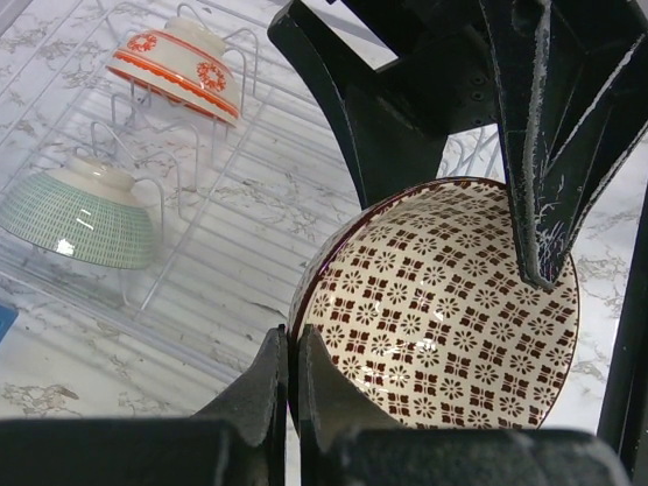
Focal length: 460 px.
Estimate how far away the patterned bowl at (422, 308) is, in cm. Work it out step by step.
Physical size ≈ 10.4 cm
Opposite edges: (350, 222), (559, 390)
Size in pixels = sqrt((559 - 350)^2 + (390 - 222)^2) = 268 px
Depth = focal length * physical size / size in pixels = 460 * 10.4 / 268 = 17.9 cm
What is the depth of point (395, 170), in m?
0.196
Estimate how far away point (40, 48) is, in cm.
48.2
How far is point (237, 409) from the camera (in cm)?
8.3
